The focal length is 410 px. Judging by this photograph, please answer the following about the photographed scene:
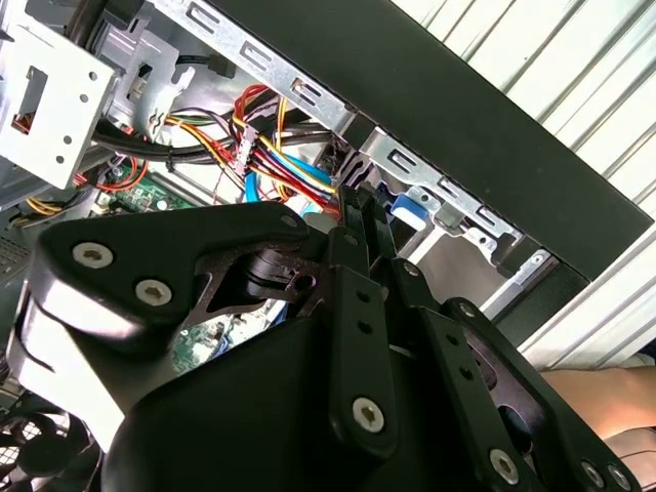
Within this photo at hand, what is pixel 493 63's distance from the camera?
0.992 ft

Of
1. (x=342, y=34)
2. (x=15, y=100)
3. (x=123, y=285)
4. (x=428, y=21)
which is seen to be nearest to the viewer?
(x=123, y=285)

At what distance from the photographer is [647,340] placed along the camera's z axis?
1.334 ft

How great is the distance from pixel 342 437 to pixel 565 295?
0.164 meters

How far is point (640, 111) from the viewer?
12.45 inches

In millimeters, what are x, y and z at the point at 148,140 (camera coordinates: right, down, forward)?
(-119, -69, 269)

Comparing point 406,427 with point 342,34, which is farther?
point 342,34

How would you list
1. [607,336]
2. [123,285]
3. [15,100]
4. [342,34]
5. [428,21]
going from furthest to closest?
[607,336]
[428,21]
[15,100]
[342,34]
[123,285]

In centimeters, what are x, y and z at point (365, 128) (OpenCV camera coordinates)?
(1.5, -4.5, 15.9)

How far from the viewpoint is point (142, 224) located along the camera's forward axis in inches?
3.33

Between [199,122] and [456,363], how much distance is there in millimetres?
273

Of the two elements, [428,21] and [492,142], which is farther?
[428,21]

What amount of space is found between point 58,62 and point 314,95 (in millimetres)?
100

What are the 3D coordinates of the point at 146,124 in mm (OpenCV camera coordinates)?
(-119, -79, 266)

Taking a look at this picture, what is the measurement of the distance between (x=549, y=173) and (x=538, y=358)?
0.329 m

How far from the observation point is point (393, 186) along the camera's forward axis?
18.7cm

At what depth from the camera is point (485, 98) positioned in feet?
0.487

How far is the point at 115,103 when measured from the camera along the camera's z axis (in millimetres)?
260

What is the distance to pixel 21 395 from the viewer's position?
357 millimetres

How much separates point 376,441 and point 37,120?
7.17 inches

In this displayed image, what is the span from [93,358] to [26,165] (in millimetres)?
150

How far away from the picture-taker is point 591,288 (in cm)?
38.5

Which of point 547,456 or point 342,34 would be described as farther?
point 342,34
